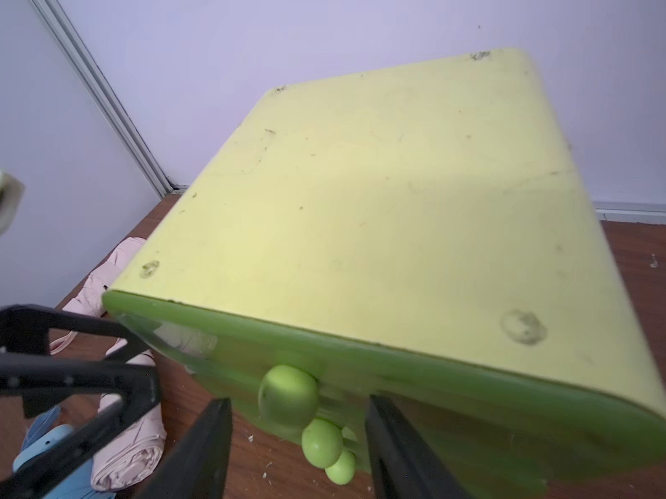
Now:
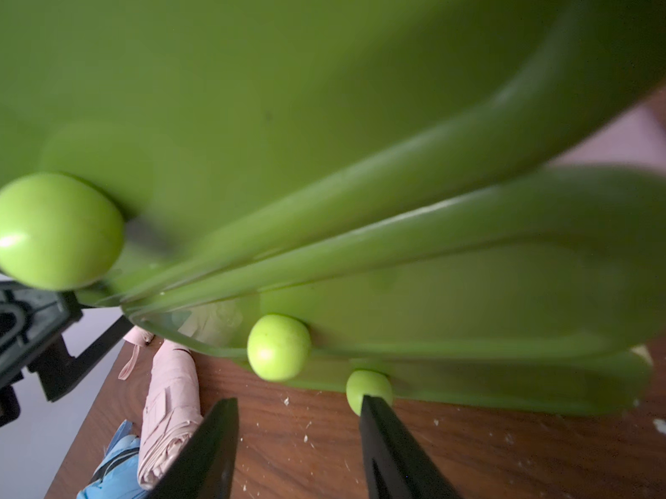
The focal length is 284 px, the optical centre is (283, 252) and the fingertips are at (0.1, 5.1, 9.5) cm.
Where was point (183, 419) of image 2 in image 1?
[153, 433]
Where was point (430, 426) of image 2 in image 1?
[365, 493]
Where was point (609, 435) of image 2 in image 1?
out of view
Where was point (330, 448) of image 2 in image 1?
[285, 488]
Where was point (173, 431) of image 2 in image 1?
[142, 442]
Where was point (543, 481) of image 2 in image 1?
out of view
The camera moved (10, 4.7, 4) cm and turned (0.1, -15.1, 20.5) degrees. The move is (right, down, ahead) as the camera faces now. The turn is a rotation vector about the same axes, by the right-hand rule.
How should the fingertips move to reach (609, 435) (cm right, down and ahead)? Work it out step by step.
Match in image 1: out of view, so can't triangulate
Estimated depth ~ 11.6 cm
Right of the camera ~ 13.4 cm
Down from the camera ~ 7.1 cm
From the fingertips = (right, down, depth) - fingertips = (13.4, 7.1, 11.6) - (0.1, 5.1, 9.5) = (13.3, 2.0, 2.1) cm
Between the fingers? no
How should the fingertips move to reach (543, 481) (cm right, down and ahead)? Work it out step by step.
Match in image 1: out of view, so can't triangulate
Estimated depth ~ 12.1 cm
Right of the camera ~ 11.1 cm
Down from the camera ~ 9.2 cm
From the fingertips = (right, down, depth) - fingertips = (11.1, 9.2, 12.1) - (0.1, 5.1, 9.5) = (11.0, 4.1, 2.6) cm
Between the fingers? no
